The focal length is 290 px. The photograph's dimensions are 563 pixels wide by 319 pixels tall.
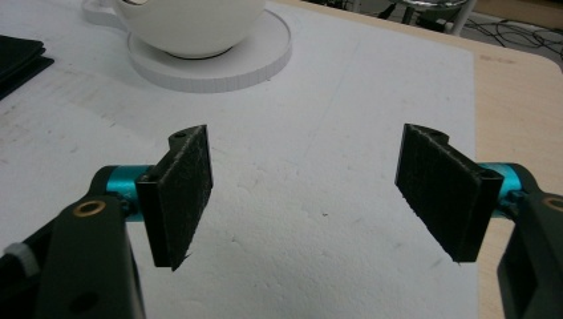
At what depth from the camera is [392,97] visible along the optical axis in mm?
260

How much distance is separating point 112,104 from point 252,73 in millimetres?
121

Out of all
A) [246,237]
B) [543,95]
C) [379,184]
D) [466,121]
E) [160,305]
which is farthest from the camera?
[543,95]

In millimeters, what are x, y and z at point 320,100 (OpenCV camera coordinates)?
(35, -52, 253)

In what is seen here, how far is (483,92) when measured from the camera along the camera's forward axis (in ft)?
0.931

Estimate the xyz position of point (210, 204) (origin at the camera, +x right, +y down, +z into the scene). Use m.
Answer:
(-0.044, 0.028, 0.182)

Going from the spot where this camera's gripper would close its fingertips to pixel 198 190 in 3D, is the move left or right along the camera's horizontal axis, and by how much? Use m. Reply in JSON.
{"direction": "left", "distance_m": 0.038}

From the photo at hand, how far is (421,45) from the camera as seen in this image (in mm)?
329

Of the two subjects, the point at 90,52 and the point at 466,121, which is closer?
the point at 466,121

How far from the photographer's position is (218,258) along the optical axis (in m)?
0.160

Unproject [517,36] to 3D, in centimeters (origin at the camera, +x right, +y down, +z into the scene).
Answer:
(130.5, -68.1, 157.9)

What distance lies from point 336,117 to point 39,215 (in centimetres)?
21.4

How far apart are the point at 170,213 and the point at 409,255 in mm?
141

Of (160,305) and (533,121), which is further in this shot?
(533,121)

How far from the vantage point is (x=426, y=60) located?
307 millimetres

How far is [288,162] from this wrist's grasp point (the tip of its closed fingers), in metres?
0.093

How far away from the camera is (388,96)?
0.262 meters

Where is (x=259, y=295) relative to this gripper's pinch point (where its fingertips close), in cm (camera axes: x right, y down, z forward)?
(-2.0, 6.2, 3.6)

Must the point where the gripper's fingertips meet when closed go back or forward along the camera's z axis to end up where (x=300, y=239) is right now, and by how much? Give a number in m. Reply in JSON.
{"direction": "forward", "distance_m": 0.057}

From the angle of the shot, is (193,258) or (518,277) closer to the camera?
(518,277)

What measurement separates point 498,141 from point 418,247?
130mm

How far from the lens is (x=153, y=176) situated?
76 millimetres

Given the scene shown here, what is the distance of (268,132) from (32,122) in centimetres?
18.2

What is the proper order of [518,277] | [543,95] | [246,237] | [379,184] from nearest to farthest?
[518,277] < [246,237] < [379,184] < [543,95]

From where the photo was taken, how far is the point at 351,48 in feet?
1.041

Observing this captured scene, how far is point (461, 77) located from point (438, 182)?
0.841ft

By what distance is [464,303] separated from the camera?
0.149 metres
